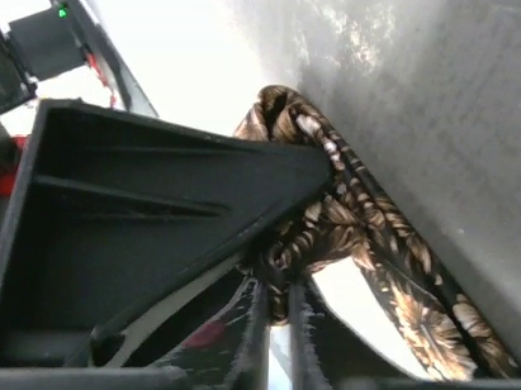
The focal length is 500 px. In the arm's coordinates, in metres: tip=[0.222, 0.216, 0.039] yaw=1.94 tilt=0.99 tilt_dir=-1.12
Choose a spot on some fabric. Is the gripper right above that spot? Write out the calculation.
Fabric: at (354, 223)
Spot straight below the gripper: (362, 229)
Error right in the picture ~ 0.003 m
Error up in the picture ~ 0.014 m
Picture right, in the arm's axes = (cos(yaw), sin(yaw)) = (cos(1.94), sin(1.94)) = (-0.361, 0.933)
Picture up, in the arm's axes = (-sin(yaw), cos(yaw)) = (-0.933, -0.361)
Move = error right * picture right + error up * picture up = 0.003 * (-0.361, 0.933) + 0.014 * (-0.933, -0.361) = (-0.014, -0.002) m
Target = tip + move = (0.222, 0.216) + (-0.014, -0.002) = (0.208, 0.214) m
Distance to move = sqrt((-0.014)**2 + (-0.002)**2) = 0.014 m
Lined up (within 0.02 m)? 0.014 < 0.02, so yes
